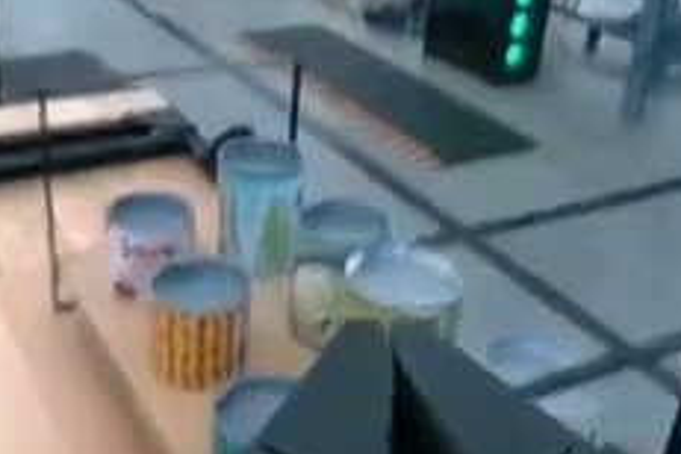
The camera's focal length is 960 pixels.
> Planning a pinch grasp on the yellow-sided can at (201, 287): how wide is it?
2.2 inches
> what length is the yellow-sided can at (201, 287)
3.3 inches
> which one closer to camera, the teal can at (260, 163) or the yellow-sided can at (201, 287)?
the yellow-sided can
